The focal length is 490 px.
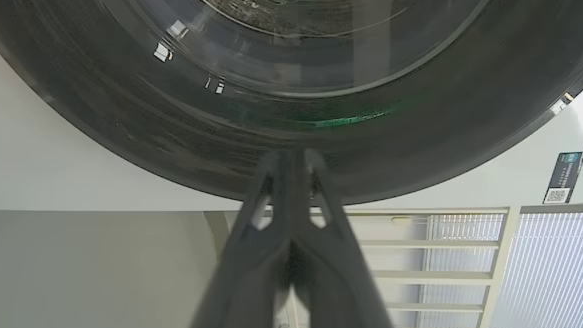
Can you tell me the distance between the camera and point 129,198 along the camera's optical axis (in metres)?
0.520

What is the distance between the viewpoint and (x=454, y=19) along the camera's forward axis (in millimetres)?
360

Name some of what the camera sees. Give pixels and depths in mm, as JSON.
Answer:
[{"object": "door", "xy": [30, 64], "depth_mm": 363}]

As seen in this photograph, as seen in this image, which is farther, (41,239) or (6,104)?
(41,239)

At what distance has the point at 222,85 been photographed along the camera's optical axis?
1.312 ft

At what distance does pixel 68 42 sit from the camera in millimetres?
354

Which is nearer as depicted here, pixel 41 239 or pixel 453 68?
pixel 453 68

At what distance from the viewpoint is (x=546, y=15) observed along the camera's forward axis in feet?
1.073

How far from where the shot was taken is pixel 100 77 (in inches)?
14.74

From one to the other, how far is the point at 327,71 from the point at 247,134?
0.278 feet

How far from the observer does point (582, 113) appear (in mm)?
417

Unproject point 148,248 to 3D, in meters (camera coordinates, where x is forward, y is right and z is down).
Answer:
(1.245, -0.349, 0.203)

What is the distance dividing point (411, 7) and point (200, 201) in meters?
0.284

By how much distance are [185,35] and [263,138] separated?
10.8cm

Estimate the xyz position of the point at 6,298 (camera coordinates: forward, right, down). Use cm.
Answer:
(73.3, -40.8, 19.1)

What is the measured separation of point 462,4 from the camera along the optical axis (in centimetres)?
35.4

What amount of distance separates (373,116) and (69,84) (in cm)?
24.2

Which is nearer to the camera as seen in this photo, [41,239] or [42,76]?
[42,76]
